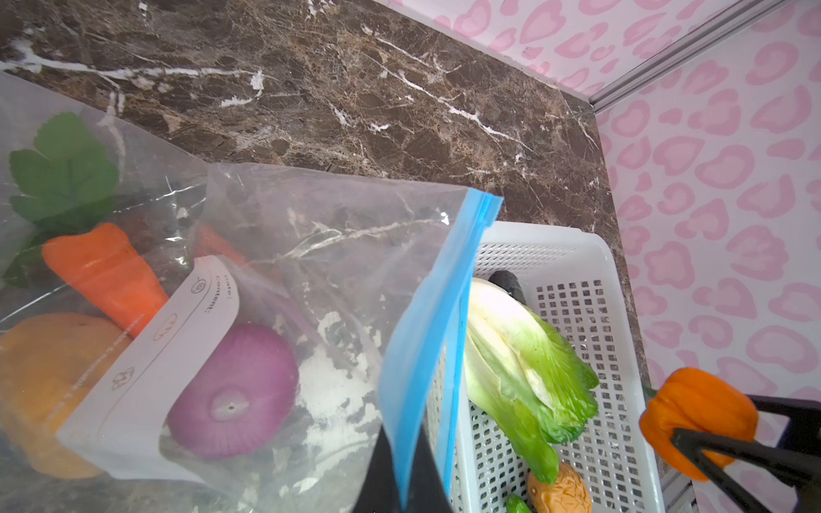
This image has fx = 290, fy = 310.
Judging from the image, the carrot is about 6.9 centimetres long.
